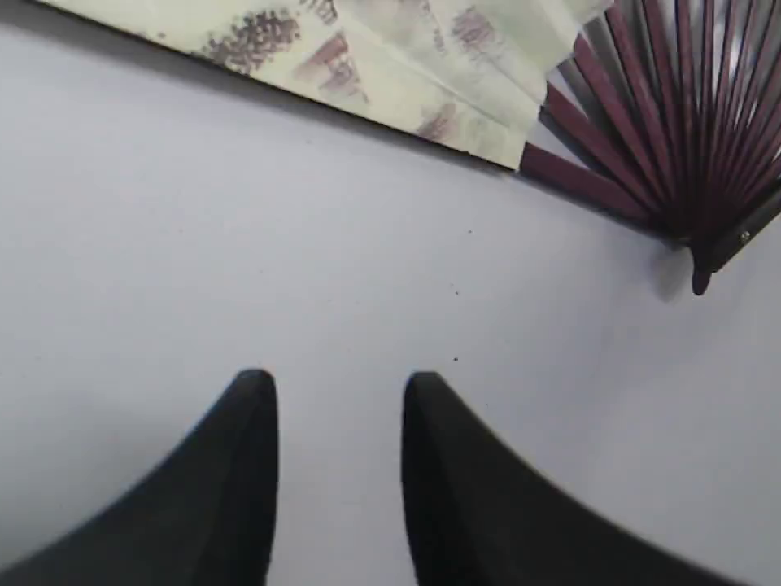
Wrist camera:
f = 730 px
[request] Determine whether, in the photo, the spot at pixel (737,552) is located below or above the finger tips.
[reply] The spot at pixel (737,552) appears below the finger tips in the photo.
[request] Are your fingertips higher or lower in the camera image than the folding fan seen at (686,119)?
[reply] The fingertips are lower in the camera image.
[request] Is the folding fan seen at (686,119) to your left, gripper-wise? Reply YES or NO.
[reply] NO.
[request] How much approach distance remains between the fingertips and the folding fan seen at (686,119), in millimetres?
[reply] Looking down the gripper's axis, the fingertips are behind the folding fan seen at (686,119) by 174mm.
